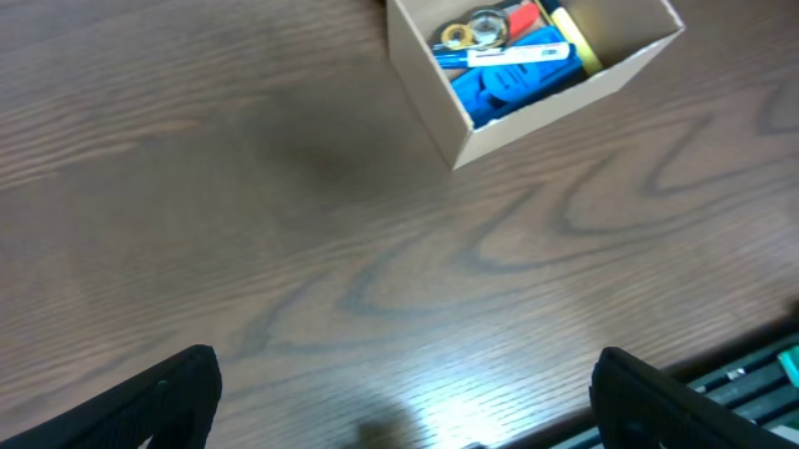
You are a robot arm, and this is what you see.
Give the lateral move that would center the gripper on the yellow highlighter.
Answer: Right by 16.7 centimetres
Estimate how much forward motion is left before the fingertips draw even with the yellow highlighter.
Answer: ~35.8 centimetres
